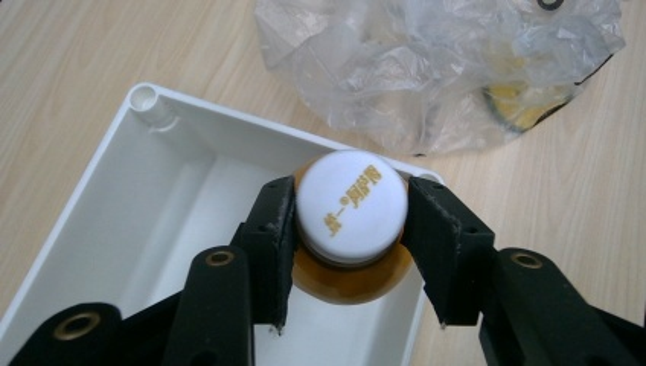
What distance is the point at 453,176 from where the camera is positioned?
0.260 meters

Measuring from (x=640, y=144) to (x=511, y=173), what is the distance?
0.355 ft

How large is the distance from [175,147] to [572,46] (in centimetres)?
26.7

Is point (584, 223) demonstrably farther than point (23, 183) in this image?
No

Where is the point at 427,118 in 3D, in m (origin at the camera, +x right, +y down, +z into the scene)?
(0.084, -0.052, 0.266)

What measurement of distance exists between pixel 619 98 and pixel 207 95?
1.136ft

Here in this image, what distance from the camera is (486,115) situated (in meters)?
0.262

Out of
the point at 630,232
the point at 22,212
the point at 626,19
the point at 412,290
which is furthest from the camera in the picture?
the point at 626,19

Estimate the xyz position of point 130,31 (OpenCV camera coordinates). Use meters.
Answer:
(-0.180, -0.142, 0.307)

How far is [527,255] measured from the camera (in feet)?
0.227

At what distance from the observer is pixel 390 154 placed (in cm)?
26.7

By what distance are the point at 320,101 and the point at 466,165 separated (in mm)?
133

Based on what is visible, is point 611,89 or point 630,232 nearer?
point 630,232

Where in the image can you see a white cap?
[351, 206]

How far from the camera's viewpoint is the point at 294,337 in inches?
9.19

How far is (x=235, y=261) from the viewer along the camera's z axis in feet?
0.221

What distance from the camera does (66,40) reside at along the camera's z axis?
0.307 meters

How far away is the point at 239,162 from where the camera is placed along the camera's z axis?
26.4cm
